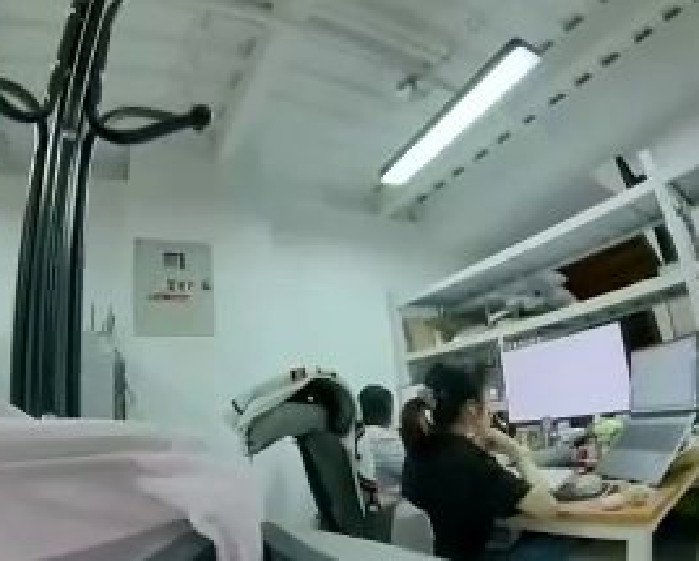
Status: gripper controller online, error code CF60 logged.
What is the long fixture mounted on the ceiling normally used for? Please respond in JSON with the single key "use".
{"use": "lighting the room"}
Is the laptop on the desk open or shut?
It is open.
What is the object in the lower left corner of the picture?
It is a piece of pale pink fabric.
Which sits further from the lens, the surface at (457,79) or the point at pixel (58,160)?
surface at (457,79)
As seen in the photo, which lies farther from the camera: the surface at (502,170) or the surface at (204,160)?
surface at (502,170)
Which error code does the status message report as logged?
The logged error code is CF60.
